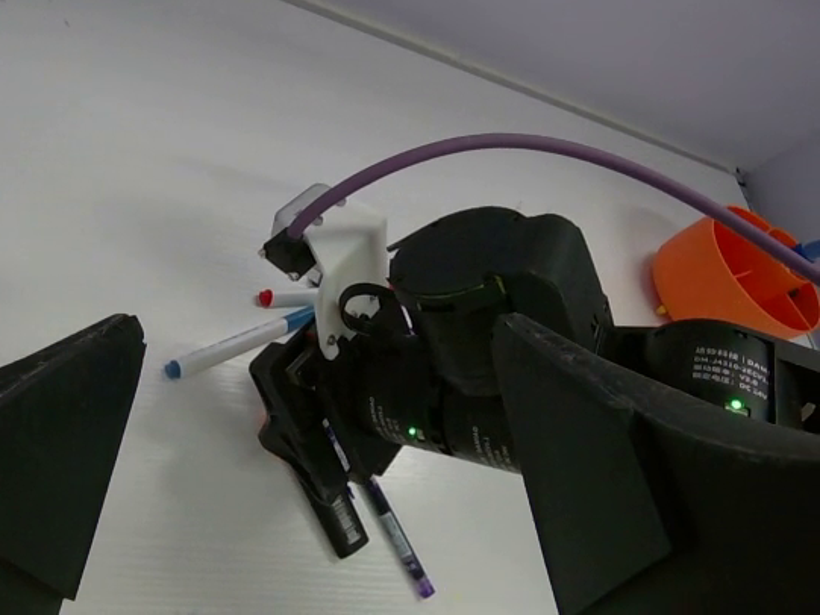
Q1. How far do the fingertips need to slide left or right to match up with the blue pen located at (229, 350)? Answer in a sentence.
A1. The left-right offset of the blue pen located at (229, 350) with respect to the end effector is 6.9 cm to the left.

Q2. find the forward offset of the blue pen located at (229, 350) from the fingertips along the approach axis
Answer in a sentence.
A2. The gripper's remaining advance to be level with the blue pen located at (229, 350) is 12.6 cm.

